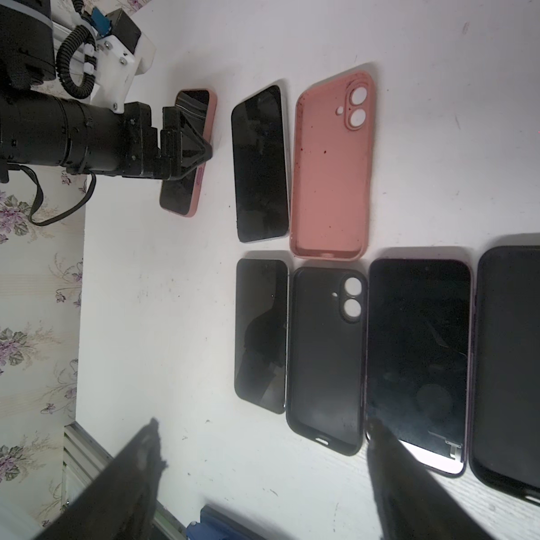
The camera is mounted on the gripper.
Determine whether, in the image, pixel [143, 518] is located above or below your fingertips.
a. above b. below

b

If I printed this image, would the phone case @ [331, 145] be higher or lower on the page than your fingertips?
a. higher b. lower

a

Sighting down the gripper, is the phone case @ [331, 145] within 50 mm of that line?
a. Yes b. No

b

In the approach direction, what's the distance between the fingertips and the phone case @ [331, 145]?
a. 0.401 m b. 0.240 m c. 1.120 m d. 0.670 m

b

